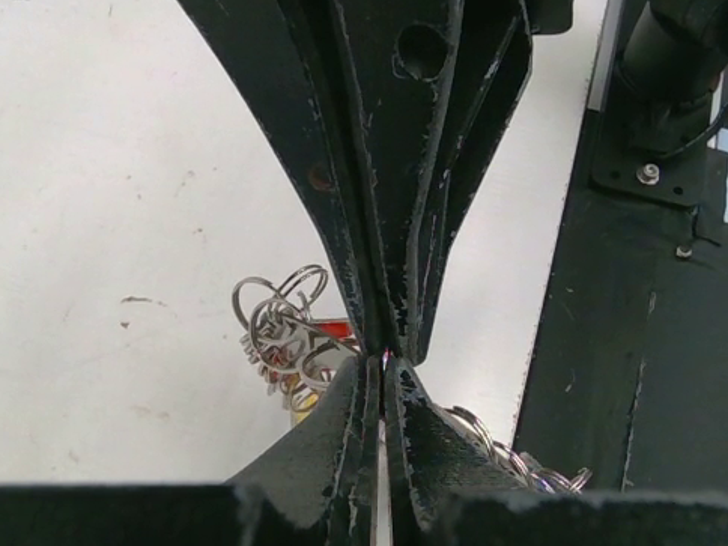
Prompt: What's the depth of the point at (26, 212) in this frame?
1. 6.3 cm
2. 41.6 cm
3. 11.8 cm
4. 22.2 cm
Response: 2. 41.6 cm

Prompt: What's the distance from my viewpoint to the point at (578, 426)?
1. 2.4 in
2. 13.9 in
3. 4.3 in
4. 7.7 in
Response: 2. 13.9 in

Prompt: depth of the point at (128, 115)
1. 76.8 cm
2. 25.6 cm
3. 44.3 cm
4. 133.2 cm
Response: 3. 44.3 cm

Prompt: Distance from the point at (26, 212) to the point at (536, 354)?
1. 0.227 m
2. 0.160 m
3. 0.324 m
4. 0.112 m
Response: 3. 0.324 m

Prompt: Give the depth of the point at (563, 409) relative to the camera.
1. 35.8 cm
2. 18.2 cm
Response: 1. 35.8 cm

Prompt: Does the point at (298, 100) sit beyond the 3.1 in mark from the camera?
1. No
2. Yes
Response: 2. Yes

